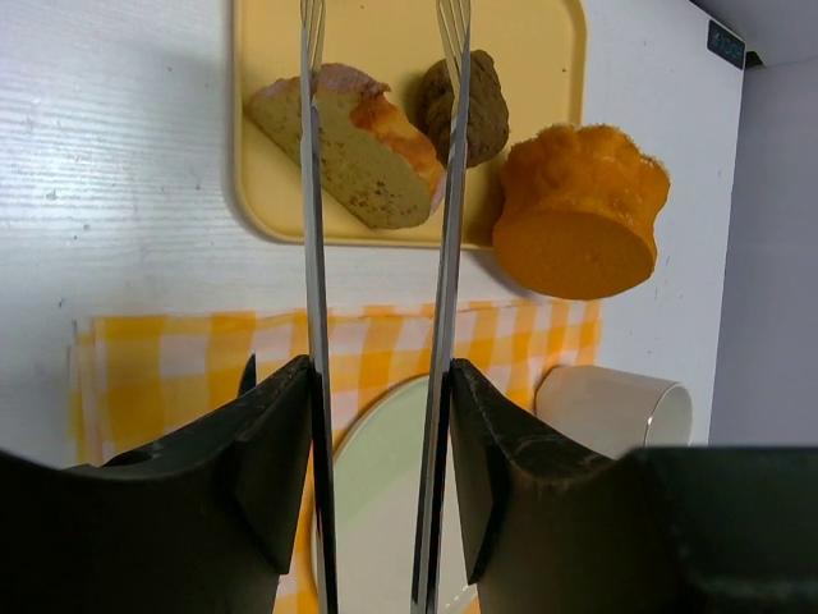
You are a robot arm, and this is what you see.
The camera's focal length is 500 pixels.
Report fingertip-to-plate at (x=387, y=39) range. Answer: Around 26.7 cm
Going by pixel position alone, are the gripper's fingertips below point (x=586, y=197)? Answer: Yes
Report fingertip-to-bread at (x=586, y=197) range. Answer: Around 22.3 cm
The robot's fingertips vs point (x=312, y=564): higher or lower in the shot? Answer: Higher
